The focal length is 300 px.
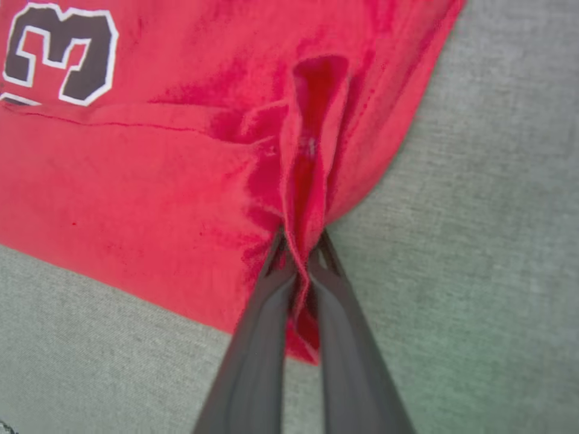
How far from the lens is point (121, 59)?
0.126 m

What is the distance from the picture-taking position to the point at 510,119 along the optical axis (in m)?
0.087

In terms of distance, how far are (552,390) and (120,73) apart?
7.80 inches

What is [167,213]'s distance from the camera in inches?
4.74

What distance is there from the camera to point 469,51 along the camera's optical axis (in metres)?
0.091

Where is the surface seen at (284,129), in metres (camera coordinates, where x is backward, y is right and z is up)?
(-0.101, -0.002, 0.030)

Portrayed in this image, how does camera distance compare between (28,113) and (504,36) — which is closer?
(504,36)

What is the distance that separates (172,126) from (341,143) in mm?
66

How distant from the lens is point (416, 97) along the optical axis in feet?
0.301

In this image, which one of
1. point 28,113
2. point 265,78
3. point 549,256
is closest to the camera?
point 549,256

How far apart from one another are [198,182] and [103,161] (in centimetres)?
4.9

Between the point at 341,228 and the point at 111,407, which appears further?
the point at 111,407

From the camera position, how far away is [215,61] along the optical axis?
4.42 inches

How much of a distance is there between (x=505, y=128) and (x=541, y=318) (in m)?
0.059

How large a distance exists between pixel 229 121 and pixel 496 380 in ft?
0.411

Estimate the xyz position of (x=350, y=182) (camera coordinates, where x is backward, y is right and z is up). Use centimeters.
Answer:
(-9.6, 2.0, 1.2)

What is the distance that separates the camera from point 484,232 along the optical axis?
90 mm

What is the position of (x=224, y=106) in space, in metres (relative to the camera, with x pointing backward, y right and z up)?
(-0.112, -0.025, 0.042)

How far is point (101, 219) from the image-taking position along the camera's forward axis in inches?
5.16

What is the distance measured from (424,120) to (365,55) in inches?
1.13

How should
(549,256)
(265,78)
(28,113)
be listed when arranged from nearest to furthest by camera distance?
(549,256) < (265,78) < (28,113)

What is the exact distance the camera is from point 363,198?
0.328 ft
